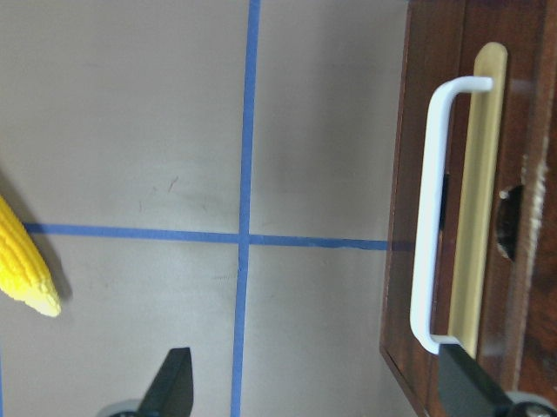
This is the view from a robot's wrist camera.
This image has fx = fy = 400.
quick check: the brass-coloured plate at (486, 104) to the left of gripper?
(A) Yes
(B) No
B
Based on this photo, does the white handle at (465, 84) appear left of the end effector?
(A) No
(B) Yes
A
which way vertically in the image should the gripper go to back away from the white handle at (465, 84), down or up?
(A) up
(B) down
B
